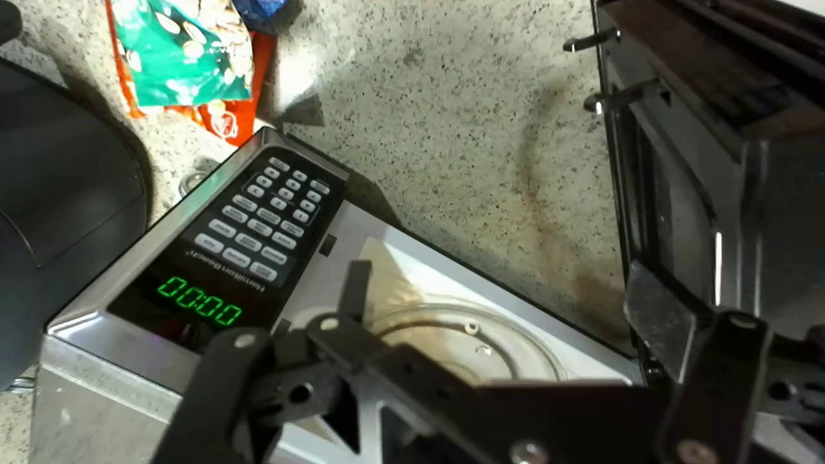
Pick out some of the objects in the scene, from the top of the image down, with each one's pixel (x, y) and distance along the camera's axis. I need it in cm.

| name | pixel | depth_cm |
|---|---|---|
| green snack bag | [175, 52] | 39.2 |
| orange snack bag | [232, 121] | 43.0 |
| black appliance | [74, 195] | 42.3 |
| glass turntable plate | [479, 346] | 51.5 |

